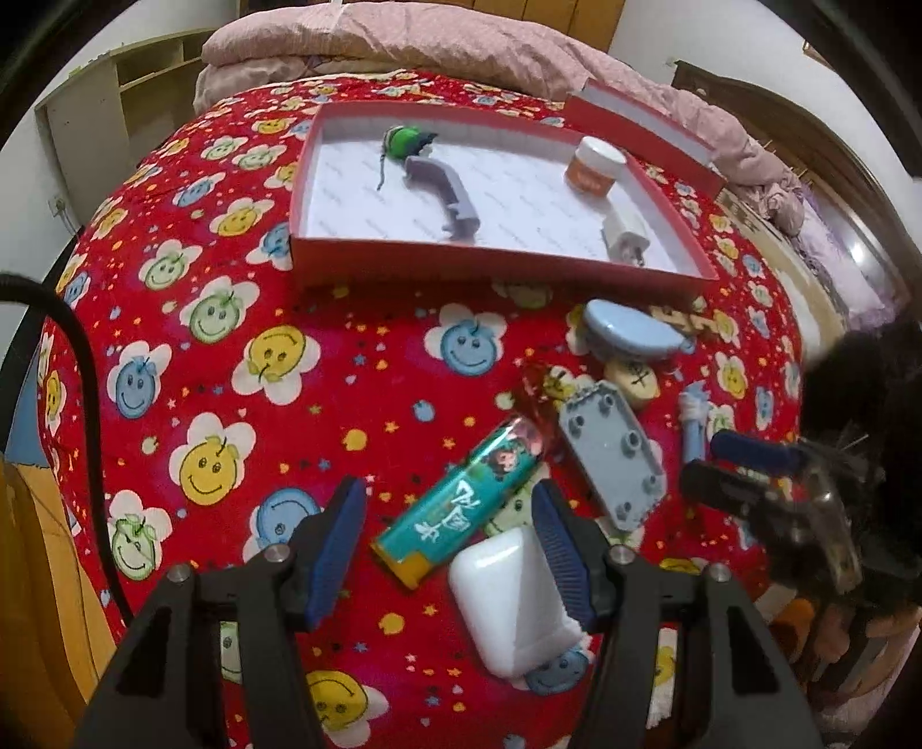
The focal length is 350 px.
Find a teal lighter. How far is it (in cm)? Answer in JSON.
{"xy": [449, 513], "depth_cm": 12.3}
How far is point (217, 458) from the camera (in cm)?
12.1
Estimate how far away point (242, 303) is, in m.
0.149
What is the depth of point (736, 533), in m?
0.150
